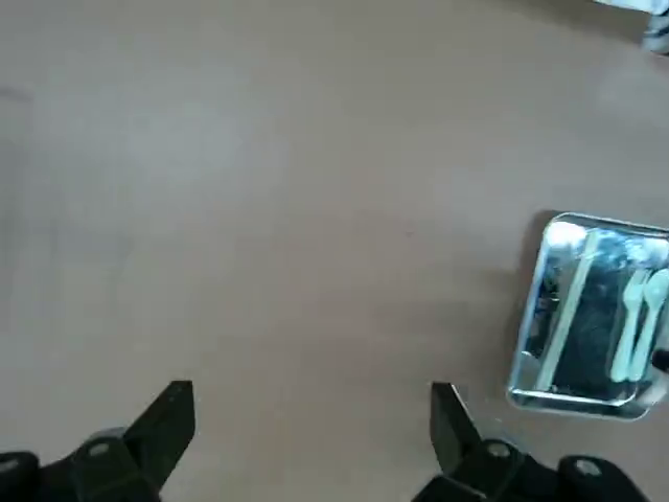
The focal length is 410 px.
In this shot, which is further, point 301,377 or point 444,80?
point 301,377

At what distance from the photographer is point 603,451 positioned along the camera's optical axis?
22.80 inches

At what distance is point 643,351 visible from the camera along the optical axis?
54.0cm

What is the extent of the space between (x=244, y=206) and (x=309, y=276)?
120mm

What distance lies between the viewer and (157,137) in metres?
0.48

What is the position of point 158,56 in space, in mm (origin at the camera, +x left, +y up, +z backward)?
(208, 233, -470)

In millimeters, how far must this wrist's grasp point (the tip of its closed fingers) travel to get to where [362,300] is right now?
374

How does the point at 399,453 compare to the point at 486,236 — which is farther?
the point at 399,453

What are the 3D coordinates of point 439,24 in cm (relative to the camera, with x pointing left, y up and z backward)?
(-12.2, 27.5, -47.7)

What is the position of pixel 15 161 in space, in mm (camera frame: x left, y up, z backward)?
(385, 114, -482)

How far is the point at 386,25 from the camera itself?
475 millimetres

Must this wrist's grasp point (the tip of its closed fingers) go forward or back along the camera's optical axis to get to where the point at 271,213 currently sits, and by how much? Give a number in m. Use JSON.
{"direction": "forward", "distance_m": 0.348}

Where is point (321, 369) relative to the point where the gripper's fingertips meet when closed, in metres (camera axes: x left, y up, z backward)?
(0.012, -0.100, -0.384)

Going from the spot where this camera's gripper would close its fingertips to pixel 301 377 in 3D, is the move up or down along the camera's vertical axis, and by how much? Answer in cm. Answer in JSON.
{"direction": "down", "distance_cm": 11.0}

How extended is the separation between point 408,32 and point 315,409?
0.49m

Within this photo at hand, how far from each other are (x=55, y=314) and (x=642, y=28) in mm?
807

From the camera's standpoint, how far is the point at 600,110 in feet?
1.64

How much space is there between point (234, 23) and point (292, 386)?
45.5 cm

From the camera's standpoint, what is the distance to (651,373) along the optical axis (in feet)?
1.78

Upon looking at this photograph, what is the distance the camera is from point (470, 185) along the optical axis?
20.05 inches

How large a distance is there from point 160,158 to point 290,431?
0.39m

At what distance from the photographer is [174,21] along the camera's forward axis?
1.524 feet

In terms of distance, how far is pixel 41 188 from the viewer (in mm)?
488

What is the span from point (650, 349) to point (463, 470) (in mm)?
606

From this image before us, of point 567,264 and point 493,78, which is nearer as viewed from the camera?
point 493,78
